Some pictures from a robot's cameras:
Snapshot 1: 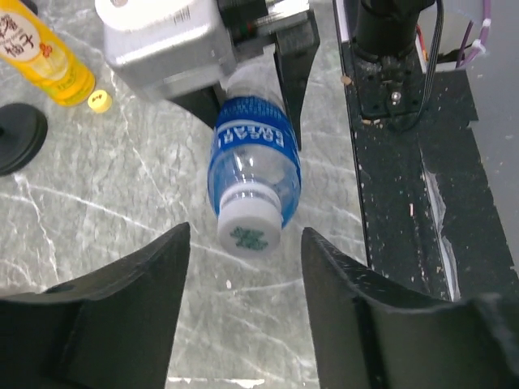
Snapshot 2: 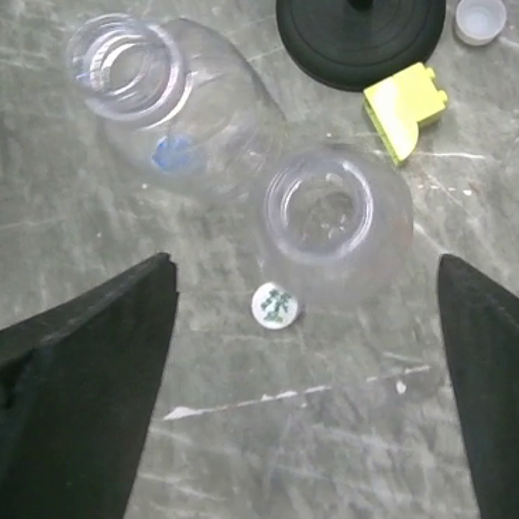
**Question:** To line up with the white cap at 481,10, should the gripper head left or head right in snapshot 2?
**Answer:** right

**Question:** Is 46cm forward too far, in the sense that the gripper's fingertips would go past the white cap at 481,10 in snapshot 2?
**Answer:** Yes

